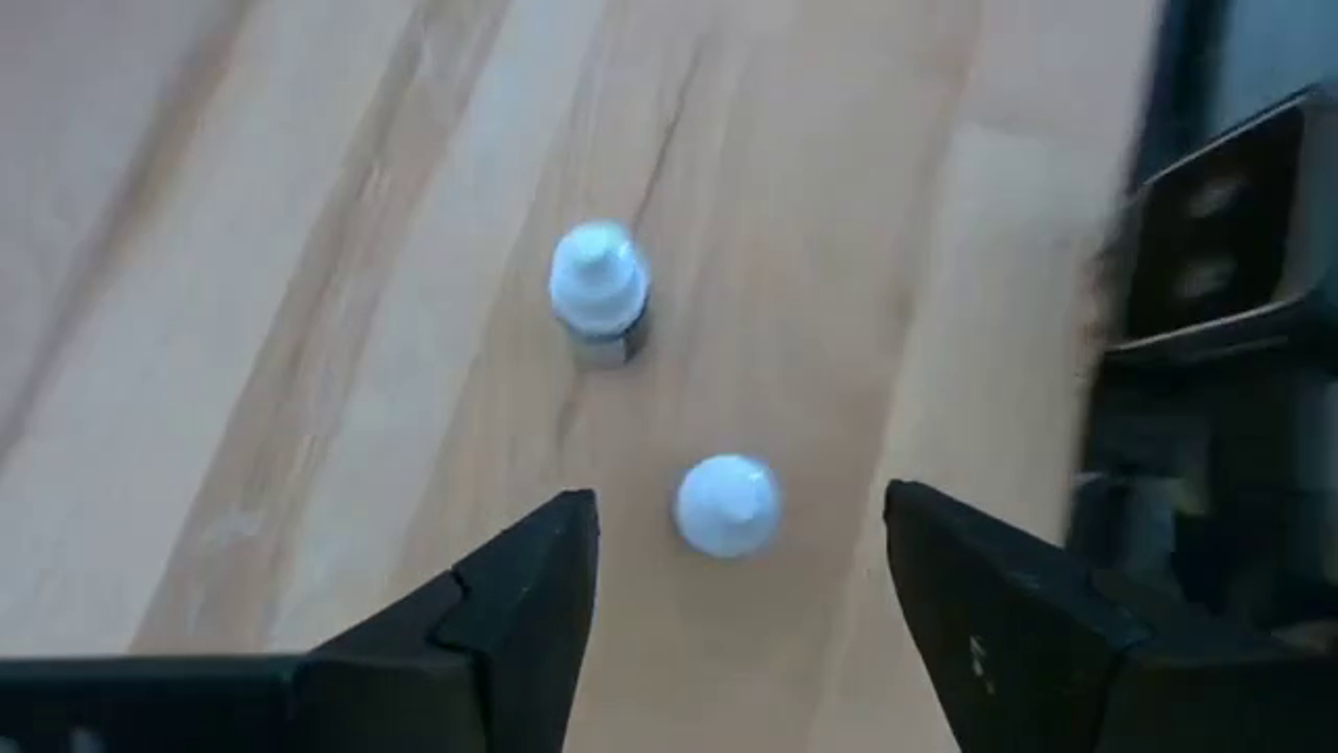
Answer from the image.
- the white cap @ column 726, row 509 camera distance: 10.8 cm
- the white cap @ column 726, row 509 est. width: 1.7 cm
